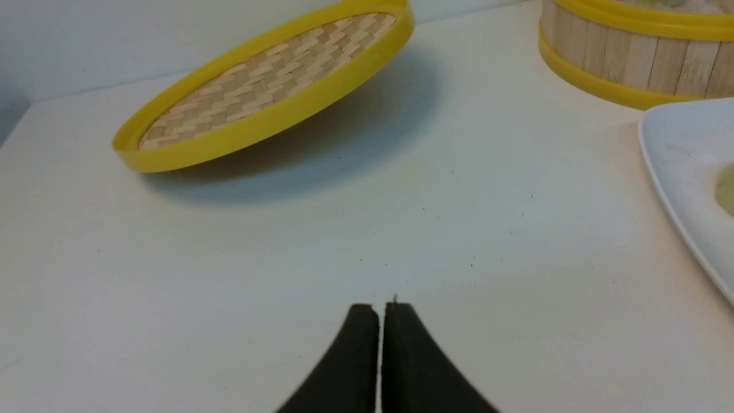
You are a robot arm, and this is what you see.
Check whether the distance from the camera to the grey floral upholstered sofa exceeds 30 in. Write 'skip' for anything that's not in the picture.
skip
The point at (483,108) or the point at (549,227): which one is farther away from the camera? Reply in plain English.
Between the point at (483,108) and the point at (549,227), the object deeper in the scene is the point at (483,108).
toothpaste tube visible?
No
